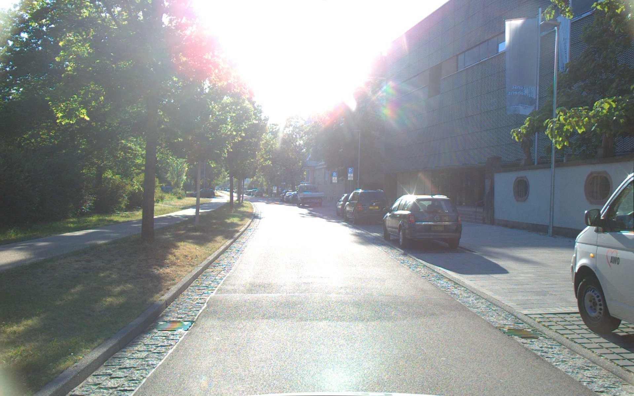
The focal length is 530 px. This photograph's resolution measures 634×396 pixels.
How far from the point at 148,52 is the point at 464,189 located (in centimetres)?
3332

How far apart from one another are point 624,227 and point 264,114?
2987cm

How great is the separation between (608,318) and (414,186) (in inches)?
1634

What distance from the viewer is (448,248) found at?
15.4m

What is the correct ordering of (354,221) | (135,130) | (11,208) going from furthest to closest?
(354,221)
(135,130)
(11,208)

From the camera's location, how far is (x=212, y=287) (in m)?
8.85

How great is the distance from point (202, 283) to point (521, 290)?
5477mm

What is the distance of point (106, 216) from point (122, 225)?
4948 mm

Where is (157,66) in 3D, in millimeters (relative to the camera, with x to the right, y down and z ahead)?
(-3038, -2252, 9799)

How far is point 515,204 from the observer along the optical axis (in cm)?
2261

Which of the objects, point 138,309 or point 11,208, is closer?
point 138,309

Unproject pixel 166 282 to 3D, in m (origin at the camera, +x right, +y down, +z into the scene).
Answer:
(-2.54, 1.37, 8.71)

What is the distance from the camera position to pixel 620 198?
20.1 ft

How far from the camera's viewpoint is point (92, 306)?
6767 millimetres

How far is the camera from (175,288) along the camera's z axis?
827 cm

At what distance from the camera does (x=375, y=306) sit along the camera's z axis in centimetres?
741

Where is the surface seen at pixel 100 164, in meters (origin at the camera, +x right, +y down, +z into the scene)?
(-11.13, -1.46, 26.73)

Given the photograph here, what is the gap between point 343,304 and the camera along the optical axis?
7.49 metres

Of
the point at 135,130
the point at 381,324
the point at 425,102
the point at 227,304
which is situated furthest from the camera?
the point at 425,102

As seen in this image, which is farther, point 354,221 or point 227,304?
point 354,221

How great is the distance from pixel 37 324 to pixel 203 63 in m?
7.22

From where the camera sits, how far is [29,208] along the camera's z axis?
15319mm

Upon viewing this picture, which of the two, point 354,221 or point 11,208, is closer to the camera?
point 11,208
